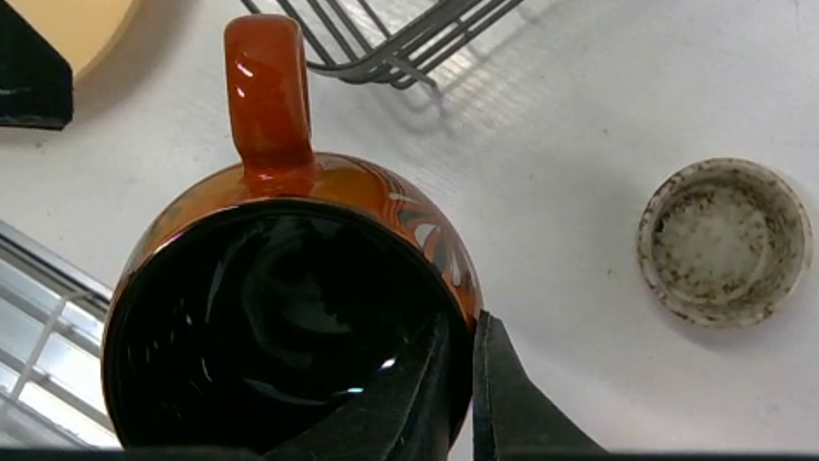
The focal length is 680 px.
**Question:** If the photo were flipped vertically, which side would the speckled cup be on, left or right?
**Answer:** Right.

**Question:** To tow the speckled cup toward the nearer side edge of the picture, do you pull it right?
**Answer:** Yes.

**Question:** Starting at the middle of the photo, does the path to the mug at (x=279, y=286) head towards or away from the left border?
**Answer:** Towards.

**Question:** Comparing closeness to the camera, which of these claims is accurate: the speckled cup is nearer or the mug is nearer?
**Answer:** The mug is nearer.

